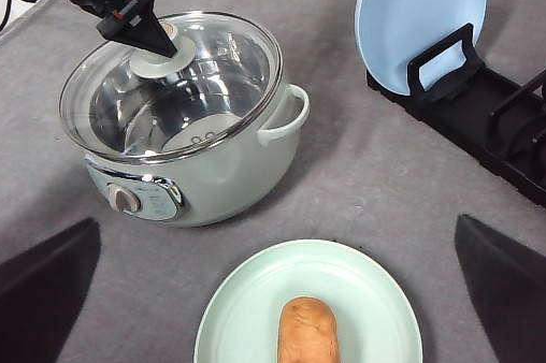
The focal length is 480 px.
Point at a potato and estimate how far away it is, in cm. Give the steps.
Pixel: (309, 334)
Edges: (278, 335), (336, 335)
Apparent size = 336 - 278 = 58 px
Physical size ≈ 4.9 cm
Depth = focal length · physical size / apparent size = 480 · 4.9 / 58 = 40.6 cm
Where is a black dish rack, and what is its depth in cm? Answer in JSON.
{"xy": [511, 133], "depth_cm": 54.8}
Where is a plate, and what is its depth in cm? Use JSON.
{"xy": [238, 322], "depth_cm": 46.9}
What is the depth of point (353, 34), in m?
0.750
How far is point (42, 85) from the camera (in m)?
0.797
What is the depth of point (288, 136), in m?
0.517
